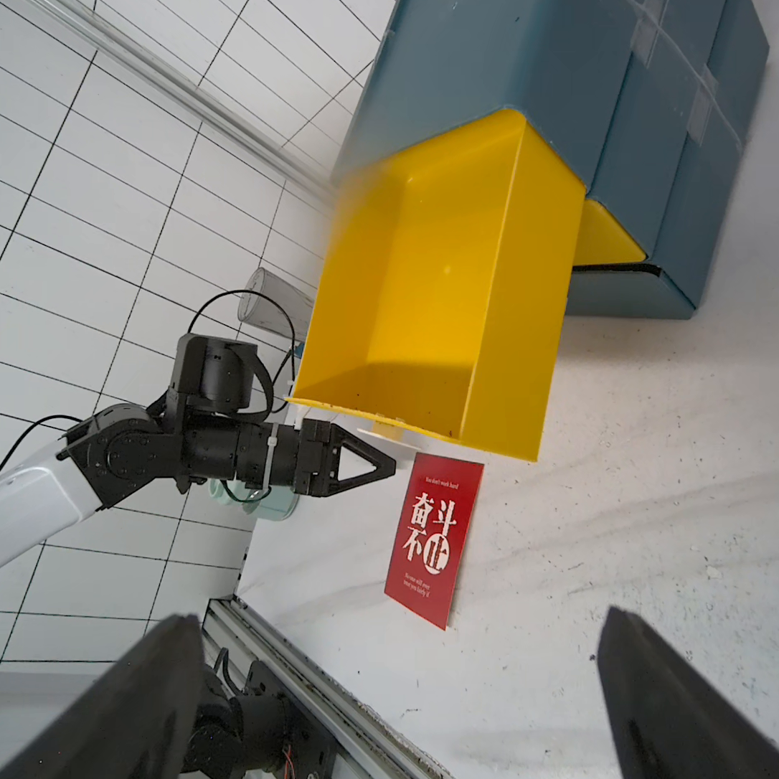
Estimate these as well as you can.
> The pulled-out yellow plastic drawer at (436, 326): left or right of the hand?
The lateral correction needed for the pulled-out yellow plastic drawer at (436, 326) is to the right.
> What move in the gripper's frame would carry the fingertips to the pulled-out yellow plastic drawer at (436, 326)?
The hand-frame displacement from the fingertips to the pulled-out yellow plastic drawer at (436, 326) is 2.5 cm right, 3.9 cm down and 25.2 cm forward.
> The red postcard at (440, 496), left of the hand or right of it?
The side of the gripper that the red postcard at (440, 496) is on is the right.
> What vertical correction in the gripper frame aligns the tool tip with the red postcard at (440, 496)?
The up/down offset of the red postcard at (440, 496) from the tool axis, in the gripper's own frame, is 23.7 cm down.
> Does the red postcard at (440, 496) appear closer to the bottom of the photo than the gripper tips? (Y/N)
N.
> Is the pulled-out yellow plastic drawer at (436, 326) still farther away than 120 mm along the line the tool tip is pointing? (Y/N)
Y
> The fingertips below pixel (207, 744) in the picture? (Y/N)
N.
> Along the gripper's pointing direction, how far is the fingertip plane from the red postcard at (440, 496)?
Along where the gripper points, the separation between its tips and the red postcard at (440, 496) is 31.7 cm.
